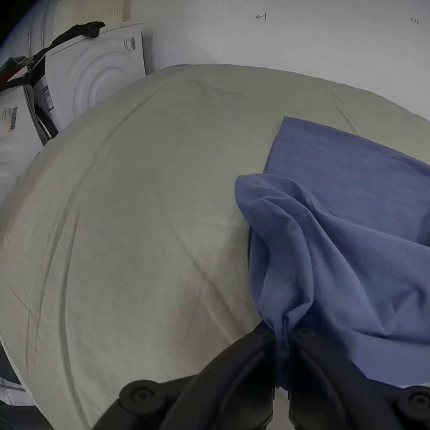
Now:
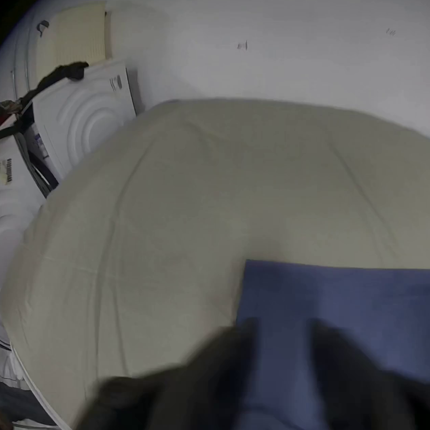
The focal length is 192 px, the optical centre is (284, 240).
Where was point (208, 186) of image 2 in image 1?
[198, 123]
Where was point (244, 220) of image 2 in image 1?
[227, 151]
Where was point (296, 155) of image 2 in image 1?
[297, 109]
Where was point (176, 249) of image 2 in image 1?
[147, 174]
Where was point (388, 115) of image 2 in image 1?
[402, 102]
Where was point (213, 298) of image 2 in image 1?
[171, 221]
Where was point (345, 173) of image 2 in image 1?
[348, 130]
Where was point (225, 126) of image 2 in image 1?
[229, 82]
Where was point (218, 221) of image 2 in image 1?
[199, 150]
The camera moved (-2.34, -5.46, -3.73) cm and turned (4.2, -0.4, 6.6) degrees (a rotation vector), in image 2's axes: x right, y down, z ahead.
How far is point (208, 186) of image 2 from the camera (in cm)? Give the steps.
Same point in image 1: (198, 123)
Lens distortion: too large to triangulate
Depth ≈ 28.4 cm
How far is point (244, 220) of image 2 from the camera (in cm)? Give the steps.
Same point in image 1: (227, 151)
Lens distortion: too large to triangulate
Depth ≈ 24.9 cm
